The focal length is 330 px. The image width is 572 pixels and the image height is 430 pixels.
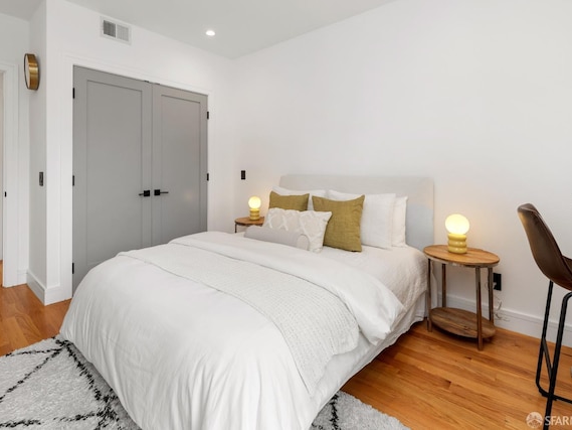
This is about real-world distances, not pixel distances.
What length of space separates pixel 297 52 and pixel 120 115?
1.98 m

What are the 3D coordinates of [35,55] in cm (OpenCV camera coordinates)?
(-233, -148, 292)

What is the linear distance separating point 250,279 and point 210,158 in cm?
275

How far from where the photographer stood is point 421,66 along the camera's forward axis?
2.76m

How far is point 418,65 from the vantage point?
278cm

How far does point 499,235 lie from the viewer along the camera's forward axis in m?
2.50

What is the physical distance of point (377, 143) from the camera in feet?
10.0

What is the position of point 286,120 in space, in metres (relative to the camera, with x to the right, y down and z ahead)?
(-0.01, -1.08, 3.73)

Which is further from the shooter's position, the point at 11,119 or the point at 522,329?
the point at 11,119

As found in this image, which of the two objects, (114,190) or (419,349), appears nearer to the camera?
(419,349)

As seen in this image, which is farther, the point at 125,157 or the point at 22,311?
the point at 125,157

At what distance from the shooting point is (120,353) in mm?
1480

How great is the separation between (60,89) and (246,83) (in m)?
2.07

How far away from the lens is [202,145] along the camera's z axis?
13.1 ft

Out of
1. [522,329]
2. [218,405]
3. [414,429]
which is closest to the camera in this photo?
[218,405]

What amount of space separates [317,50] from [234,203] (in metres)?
2.13

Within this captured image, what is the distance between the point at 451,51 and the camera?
2.61 metres

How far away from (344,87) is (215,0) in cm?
140

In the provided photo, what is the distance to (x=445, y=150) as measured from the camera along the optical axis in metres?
2.68

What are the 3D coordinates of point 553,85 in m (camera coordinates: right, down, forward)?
(1.77, -0.86, 2.24)

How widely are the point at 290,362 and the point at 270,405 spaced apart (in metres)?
0.17

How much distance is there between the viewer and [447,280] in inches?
109

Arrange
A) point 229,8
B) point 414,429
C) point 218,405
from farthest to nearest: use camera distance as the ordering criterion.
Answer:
1. point 229,8
2. point 414,429
3. point 218,405
